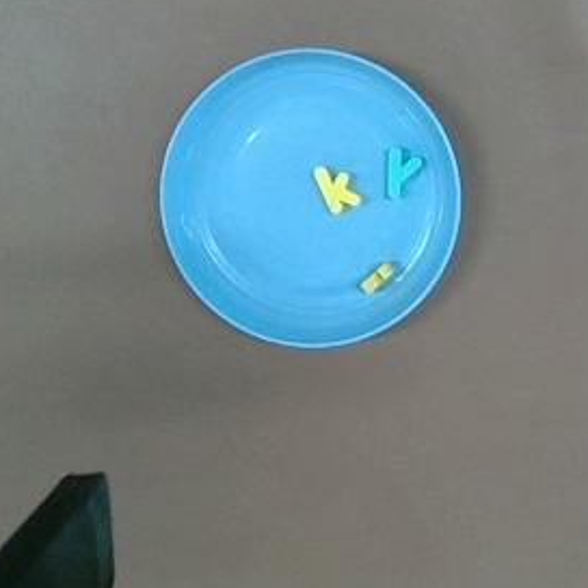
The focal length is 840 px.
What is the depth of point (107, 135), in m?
0.572
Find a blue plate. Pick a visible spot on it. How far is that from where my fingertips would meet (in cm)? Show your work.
Where the fingertips would meet: pixel (362, 486), depth ≈ 16.4 cm
Blue plate: pixel (262, 247), depth ≈ 57.0 cm
Forward = object depth − fingertip depth = 57.0 − 16.4 = 40.6 cm
Right of the fingertips ≈ -9.4 cm
Down from the fingertips ≈ -0.9 cm
Distance = √(forward² + right² + down²) = √(40.6² + (-9.4)² + (-0.9)²) = 41.7 cm
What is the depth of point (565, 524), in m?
0.590
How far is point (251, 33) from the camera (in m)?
0.563
